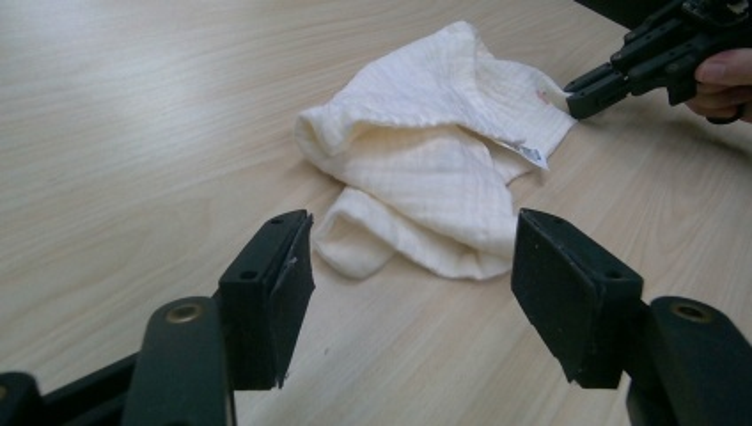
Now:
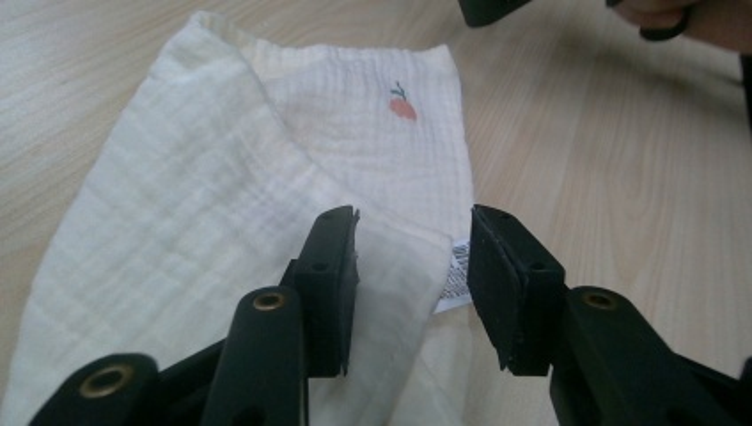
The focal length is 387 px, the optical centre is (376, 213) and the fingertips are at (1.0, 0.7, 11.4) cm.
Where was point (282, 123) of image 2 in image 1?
[475, 71]
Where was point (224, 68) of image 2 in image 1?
[464, 35]
